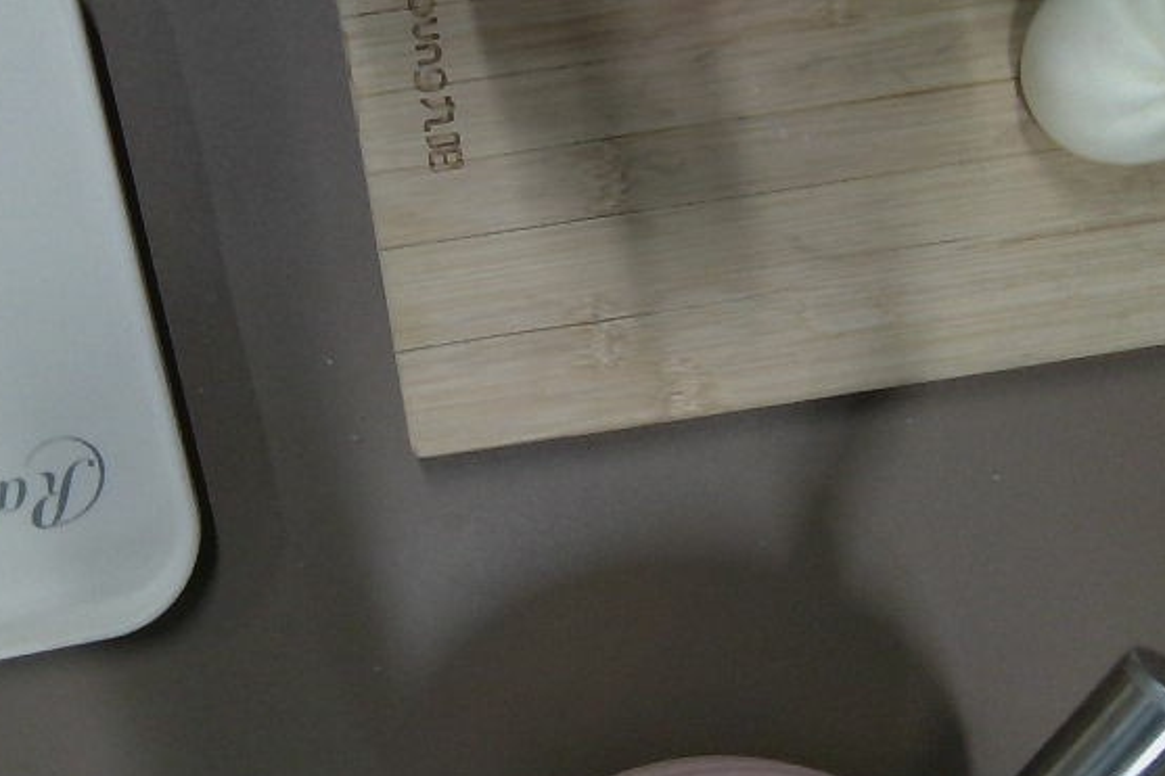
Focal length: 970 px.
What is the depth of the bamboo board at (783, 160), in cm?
28.6
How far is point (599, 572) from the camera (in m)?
0.315
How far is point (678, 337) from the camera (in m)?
0.290
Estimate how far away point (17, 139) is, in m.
0.297
